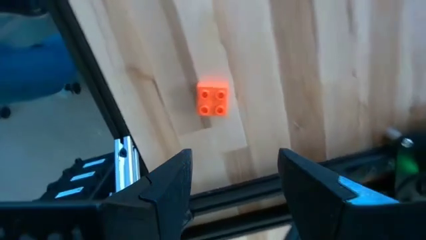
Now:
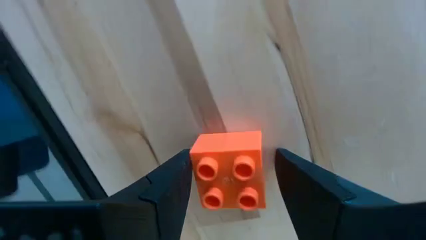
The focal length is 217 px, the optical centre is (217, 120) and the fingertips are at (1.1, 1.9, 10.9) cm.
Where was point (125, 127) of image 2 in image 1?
[144, 76]
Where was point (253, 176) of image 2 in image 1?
[223, 98]
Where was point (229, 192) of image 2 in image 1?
[212, 105]
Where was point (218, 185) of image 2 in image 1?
[208, 101]
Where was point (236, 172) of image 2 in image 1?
[217, 96]
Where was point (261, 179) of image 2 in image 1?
[226, 100]
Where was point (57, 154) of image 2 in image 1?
[96, 93]
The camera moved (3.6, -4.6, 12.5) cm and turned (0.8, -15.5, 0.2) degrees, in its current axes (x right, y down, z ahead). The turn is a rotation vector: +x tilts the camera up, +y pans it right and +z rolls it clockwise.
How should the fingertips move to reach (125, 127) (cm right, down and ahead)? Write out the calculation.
Same point in image 1: (144, 76)
Lens distortion: small
With the camera's turn undone = (144, 76) rotated by (-0.8, 15.5, -0.2) degrees = (205, 81)
Shift in x = 205 − 125 = 80 px
Pixels from centre = 205 − 217 = -12 px
Depth = (focal length × move right − pixels from centre × move ahead) / shift = (217 × 3.6 − (-12) × 12.5) / 80 = (781.2 − (-150)) / 80 = 931.2 / 80 = 11.6 cm
Right of the camera = (x − centre x) × depth / focal length = (125 − 217) × 11.6 / 217 = -4.9 cm
Down from the camera = (y − centre y) × depth / focal length = (127 − 120) × 11.6 / 217 = 0.4 cm
Offset = (right, down, depth) − fingertips = (-4.9, 0.4, 11.6) − (1.1, 1.9, 10.9) = (-6.0, -1.5, 0.7) cm
If I closed now, would that point be between the fingertips? no
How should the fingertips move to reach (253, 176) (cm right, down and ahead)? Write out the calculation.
Same point in image 1: (223, 98)
Lens distortion: small
With the camera's turn undone = (223, 98) rotated by (-0.8, 15.5, -0.2) degrees = (284, 100)
Shift in y = 100 − 176 = -76 px
Pixels from centre = 100 − 120 = -20 px
Depth = (focal length × move down − pixels from centre × move ahead) / shift = (217 × (-4.6) − (-20) × 12.5) / (-76) = (-998.2 − (-250)) / (-76) = -748.2 / (-76) = 9.8 cm
Right of the camera = (x − centre x) × depth / focal length = (253 − 217) × 9.8 / 217 = 1.6 cm
Down from the camera = (y − centre y) × depth / focal length = (176 − 120) × 9.8 / 217 = 2.5 cm
Offset = (right, down, depth) − fingertips = (1.6, 2.5, 9.8) − (1.1, 1.9, 10.9) = (0.5, 0.6, -1.1) cm
If I closed now, would that point be between the fingertips? yes
